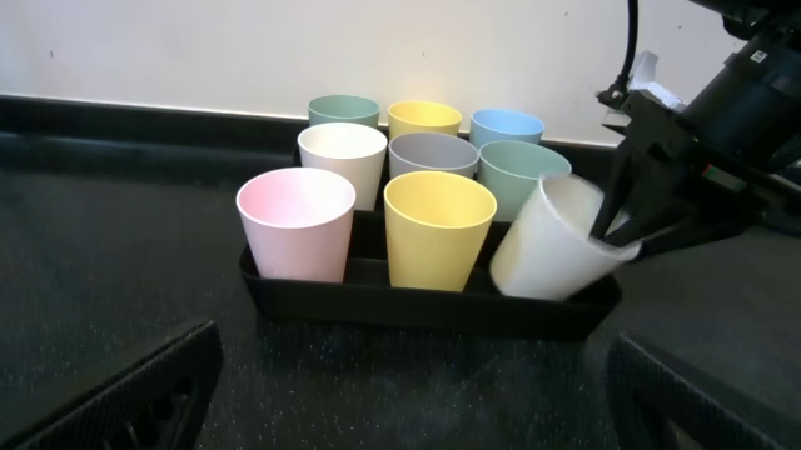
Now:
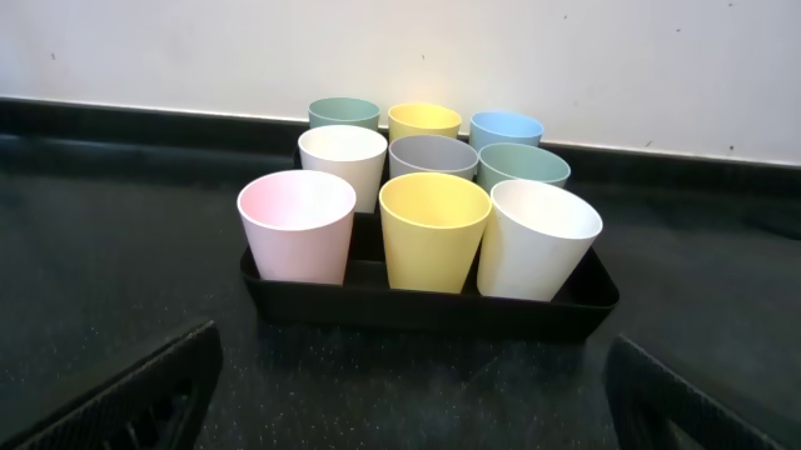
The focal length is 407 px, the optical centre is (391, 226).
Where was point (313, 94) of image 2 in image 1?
[312, 92]
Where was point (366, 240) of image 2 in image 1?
[366, 238]
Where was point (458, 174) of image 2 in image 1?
[459, 172]
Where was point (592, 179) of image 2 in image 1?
[593, 177]
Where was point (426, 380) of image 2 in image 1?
[426, 379]
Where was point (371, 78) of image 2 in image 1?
[371, 75]
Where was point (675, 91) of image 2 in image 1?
[676, 89]
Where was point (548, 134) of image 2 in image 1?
[549, 132]
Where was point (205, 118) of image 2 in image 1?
[205, 115]
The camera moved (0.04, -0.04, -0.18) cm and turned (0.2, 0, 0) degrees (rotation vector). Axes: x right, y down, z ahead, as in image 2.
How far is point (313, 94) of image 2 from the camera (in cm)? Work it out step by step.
In image 1: (312, 92)
Lens distortion: small
With the camera's turn undone = (312, 92) rotated by (-0.2, 0, 0) degrees = (312, 94)
Disparity in x = 312 - 313 = -1 px, too small to triangulate
Estimated depth ≈ 49.9 cm
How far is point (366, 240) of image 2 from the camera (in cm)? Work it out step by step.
In image 1: (366, 238)
Lens distortion: small
With the camera's turn undone = (366, 238) rotated by (-0.2, 0, 0) degrees = (366, 239)
Disparity in y = 239 - 240 = -1 px, too small to triangulate
Estimated depth ≈ 34.7 cm
